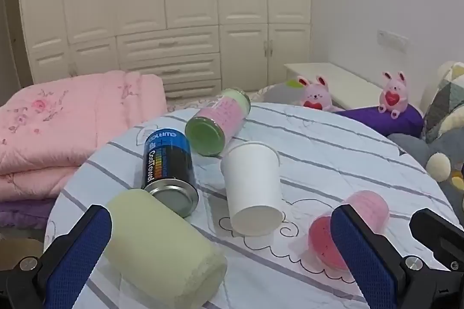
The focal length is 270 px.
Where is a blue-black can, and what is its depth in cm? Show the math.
Position in the image: (168, 166)
Endpoints: (143, 178), (193, 169)
Span in pixels = √((193 − 143)² + (178 − 169)²) = 51 px
Actual span ≈ 5.8 cm
Depth = focal length × actual span / span in pixels = 270 × 5.8 / 51 = 30.7 cm
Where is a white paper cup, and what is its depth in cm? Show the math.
Position in the image: (250, 166)
Endpoints: (226, 190), (281, 186)
Span in pixels = √((281 − 226)² + (190 − 186)²) = 55 px
Actual span ≈ 5.8 cm
Depth = focal length × actual span / span in pixels = 270 × 5.8 / 55 = 28.5 cm
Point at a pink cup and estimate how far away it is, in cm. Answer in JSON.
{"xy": [371, 207], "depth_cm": 21.5}
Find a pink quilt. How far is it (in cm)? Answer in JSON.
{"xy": [25, 149], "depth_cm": 71.7}
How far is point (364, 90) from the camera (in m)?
1.32
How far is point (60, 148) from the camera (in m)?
0.75
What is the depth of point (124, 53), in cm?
188.7
